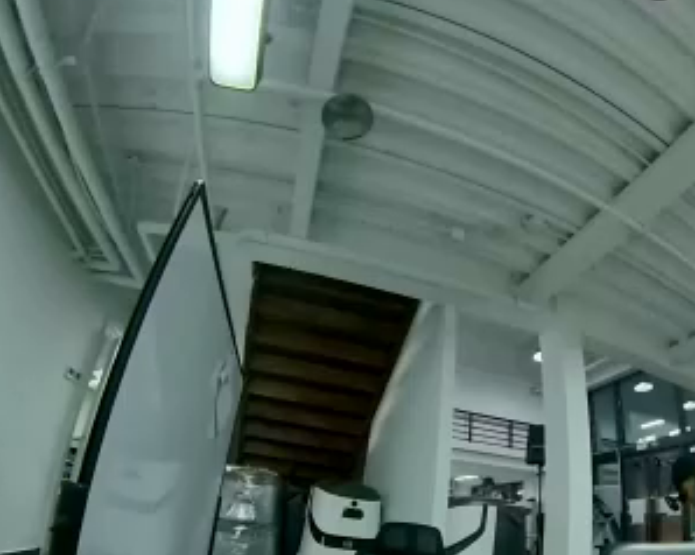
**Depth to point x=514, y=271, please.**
~253.0 cm

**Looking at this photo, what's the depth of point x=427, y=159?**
~193.0 cm

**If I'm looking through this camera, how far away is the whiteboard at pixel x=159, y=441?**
~62.7 cm

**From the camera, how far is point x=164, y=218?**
~249.8 cm

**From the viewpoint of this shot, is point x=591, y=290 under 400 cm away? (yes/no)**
yes

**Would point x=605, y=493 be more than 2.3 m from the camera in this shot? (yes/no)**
yes

